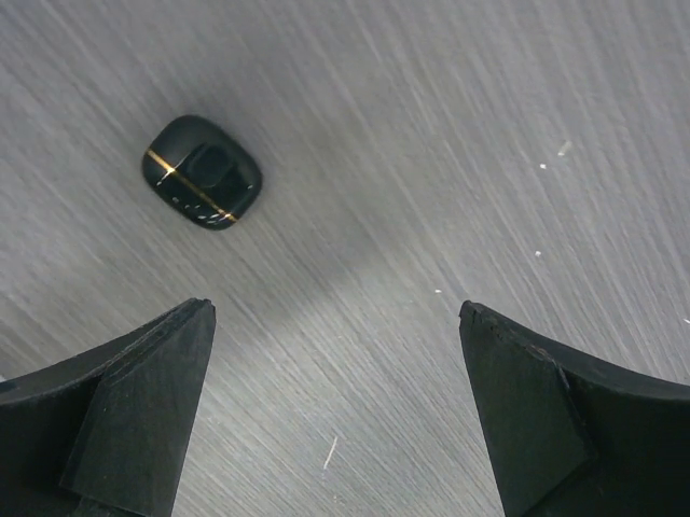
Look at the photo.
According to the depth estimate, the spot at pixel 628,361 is 31.2 cm from the camera.
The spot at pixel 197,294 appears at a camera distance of 23.0 cm.
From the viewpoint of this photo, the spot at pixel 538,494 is 9.2 cm away.
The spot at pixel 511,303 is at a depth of 27.8 cm.
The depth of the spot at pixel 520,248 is 27.0 cm.
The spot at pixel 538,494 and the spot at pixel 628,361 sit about 27.8 cm from each other.
